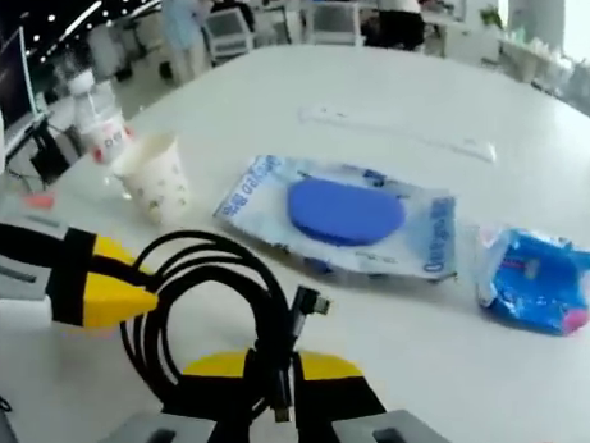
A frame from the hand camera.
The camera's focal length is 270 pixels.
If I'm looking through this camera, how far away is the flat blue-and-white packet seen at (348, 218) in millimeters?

225mm

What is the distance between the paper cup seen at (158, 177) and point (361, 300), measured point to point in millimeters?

202mm

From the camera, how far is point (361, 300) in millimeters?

188mm

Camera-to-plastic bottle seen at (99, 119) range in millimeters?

237mm

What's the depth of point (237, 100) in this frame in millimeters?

494mm

